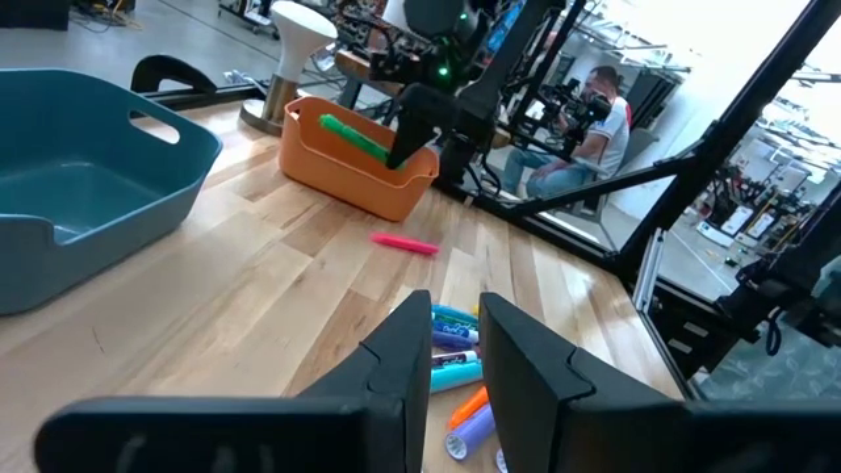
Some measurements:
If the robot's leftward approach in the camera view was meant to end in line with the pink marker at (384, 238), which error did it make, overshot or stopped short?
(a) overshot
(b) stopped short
(b) stopped short
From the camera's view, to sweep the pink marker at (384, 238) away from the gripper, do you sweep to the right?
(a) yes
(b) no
(b) no
